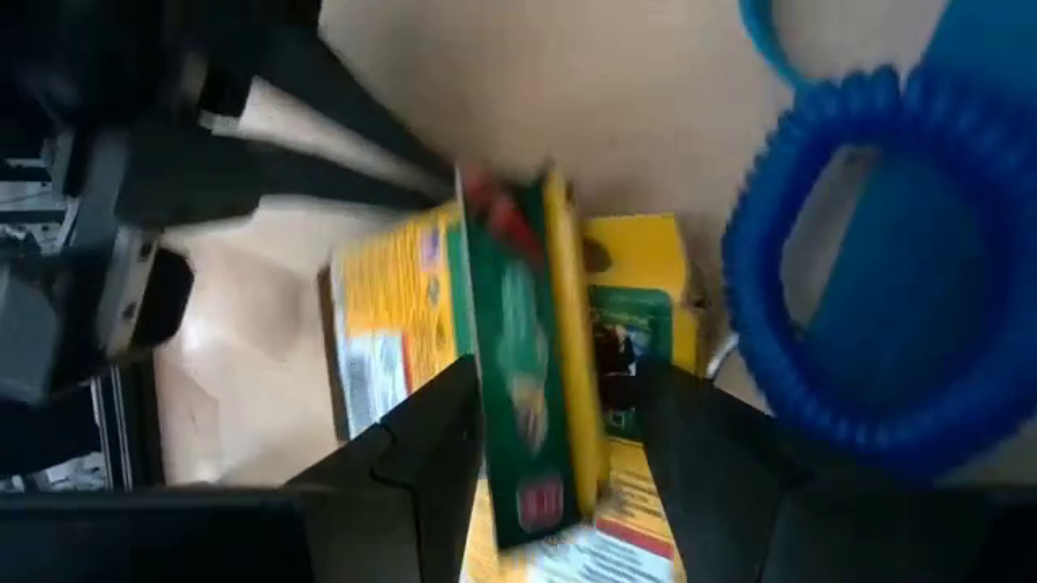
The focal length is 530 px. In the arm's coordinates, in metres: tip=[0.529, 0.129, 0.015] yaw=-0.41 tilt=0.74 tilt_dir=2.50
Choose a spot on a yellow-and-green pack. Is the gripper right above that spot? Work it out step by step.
Yellow-and-green pack: pixel (522, 389)
Where the gripper would land: (566, 379)
Gap right in the picture ≈ -0.001 m
Gap up in the picture ≈ 0.001 m
Picture right, in the arm's axes = (cos(yaw), sin(yaw)) = (cos(-0.41), sin(-0.41)) = (0.917, -0.399)
Picture up, in the arm's axes = (-sin(yaw), cos(yaw)) = (0.399, 0.917)
Move = gap right × picture right + gap up × picture up = -0.001 × (0.917, -0.399) + 0.001 × (0.399, 0.917) = (-0.001, 0.001) m
Goal = tip + move = (0.529, 0.129) + (-0.001, 0.001) = (0.528, 0.130) m
Distance to move = √((-0.001)² + 0.001²) = 0.001 m
Lined up (within 0.02 m)? 0.001 < 0.02, so yes
